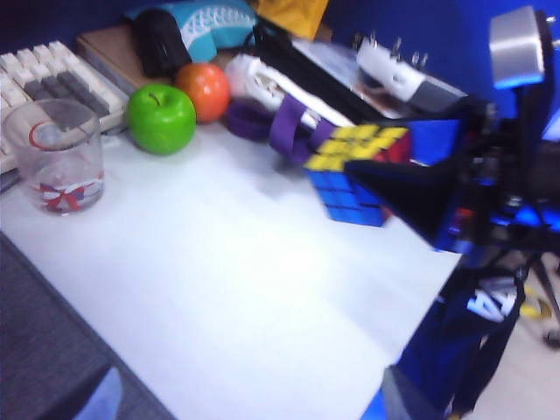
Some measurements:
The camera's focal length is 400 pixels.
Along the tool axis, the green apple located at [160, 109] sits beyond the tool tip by 38.8 centimetres.
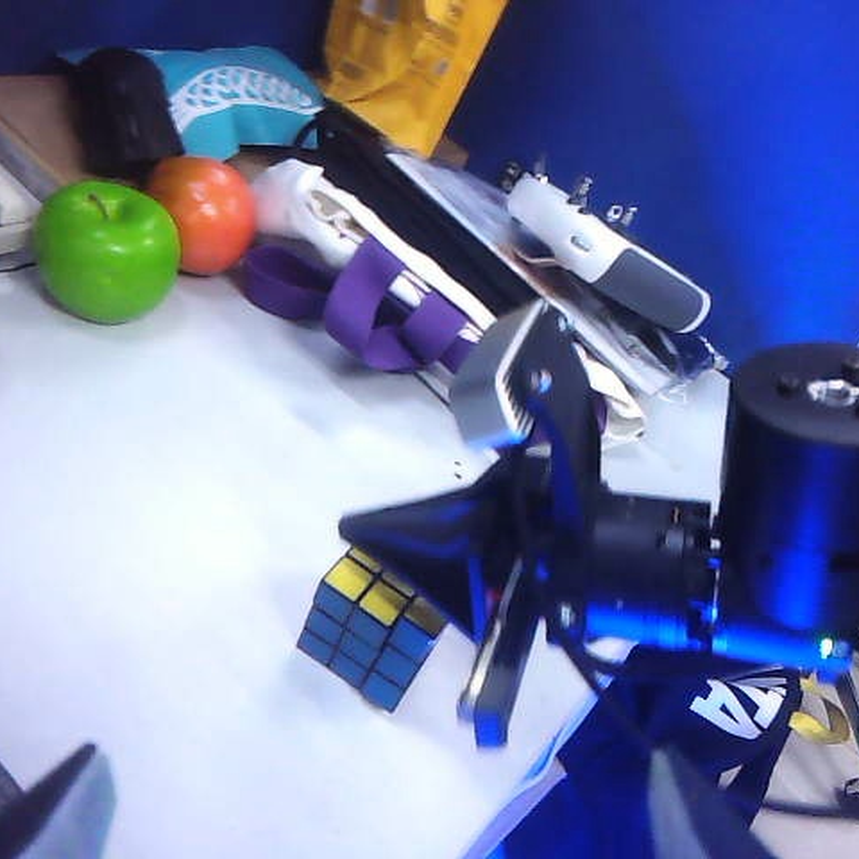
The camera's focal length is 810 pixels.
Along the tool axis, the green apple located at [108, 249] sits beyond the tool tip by 38.5 centimetres.
